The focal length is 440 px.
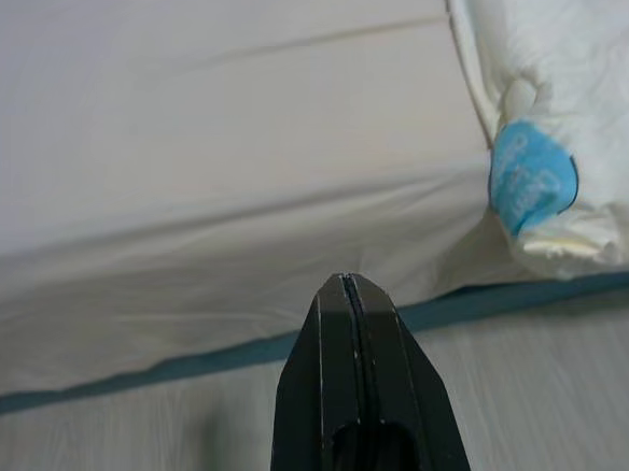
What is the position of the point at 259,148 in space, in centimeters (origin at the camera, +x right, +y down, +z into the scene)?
(-4.8, -7.6, 38.5)

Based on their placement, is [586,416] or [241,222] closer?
[241,222]

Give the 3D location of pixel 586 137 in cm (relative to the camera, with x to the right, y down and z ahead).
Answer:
(21.2, -7.7, 33.9)

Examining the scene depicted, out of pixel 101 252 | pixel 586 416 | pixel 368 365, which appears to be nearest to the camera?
pixel 368 365

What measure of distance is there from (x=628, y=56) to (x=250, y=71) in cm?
34.4

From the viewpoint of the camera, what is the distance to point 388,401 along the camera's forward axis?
0.223 feet

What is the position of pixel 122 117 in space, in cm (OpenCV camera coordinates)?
(-17.9, -11.0, 40.7)

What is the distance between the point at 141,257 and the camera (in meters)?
0.351

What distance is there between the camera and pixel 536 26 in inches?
15.49

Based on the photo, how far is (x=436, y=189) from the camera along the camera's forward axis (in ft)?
1.238

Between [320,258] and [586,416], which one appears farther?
[586,416]

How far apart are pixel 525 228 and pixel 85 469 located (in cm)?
69.0

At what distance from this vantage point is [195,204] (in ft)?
1.168

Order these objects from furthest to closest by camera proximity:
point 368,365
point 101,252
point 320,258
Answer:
1. point 320,258
2. point 101,252
3. point 368,365

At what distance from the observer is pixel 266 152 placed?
1.257ft

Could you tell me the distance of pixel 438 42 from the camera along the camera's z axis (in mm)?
451

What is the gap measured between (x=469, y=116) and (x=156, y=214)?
0.289 m

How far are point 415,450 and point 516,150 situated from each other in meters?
0.348

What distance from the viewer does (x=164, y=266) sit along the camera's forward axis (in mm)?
360

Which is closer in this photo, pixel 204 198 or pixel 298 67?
pixel 204 198

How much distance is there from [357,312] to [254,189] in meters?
0.290

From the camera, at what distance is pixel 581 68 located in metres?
0.371

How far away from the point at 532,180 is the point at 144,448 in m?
0.652
